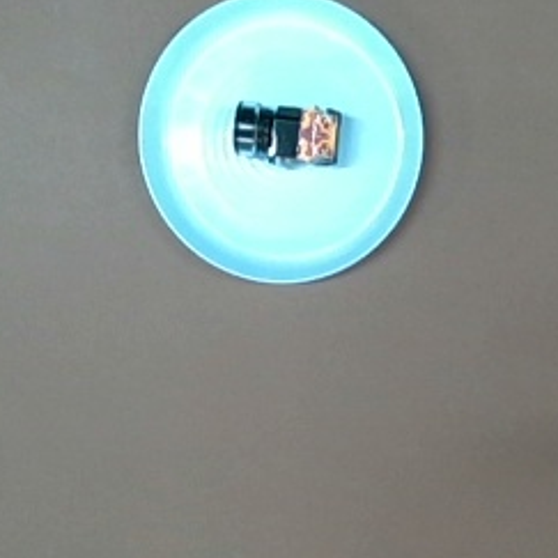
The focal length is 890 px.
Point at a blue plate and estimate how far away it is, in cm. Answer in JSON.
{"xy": [267, 221], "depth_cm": 59.7}
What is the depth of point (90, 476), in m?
0.64
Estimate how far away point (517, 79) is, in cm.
58.2
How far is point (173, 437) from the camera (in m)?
0.63
